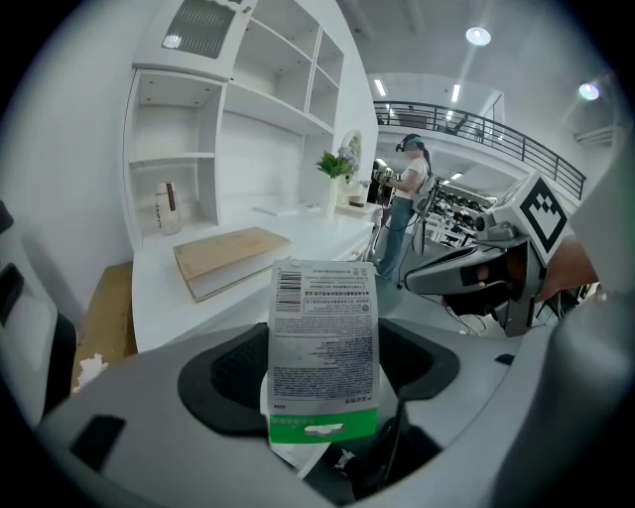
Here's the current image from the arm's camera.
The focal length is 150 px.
| the spot at [325, 309] range from camera | 98 millimetres. |
| less depth (the spot at [308, 369] vs the spot at [368, 185]) | The spot at [308, 369]. |
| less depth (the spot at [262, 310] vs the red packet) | No red packet visible. |
| packet (x, y) | [322, 338] |
